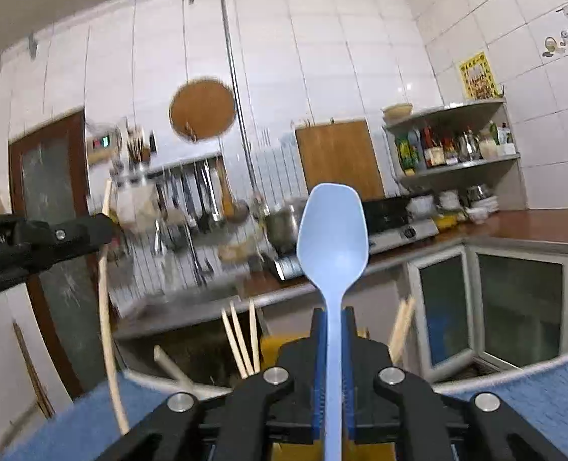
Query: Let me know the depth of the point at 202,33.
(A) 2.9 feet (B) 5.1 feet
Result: B
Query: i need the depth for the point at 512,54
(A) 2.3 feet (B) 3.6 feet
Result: B
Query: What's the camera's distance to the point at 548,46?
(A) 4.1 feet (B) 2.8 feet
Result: B
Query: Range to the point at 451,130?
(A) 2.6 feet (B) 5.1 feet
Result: B
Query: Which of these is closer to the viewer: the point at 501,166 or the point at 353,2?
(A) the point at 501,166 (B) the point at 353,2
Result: A
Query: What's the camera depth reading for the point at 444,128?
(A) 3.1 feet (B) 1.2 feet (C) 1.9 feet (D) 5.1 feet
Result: D
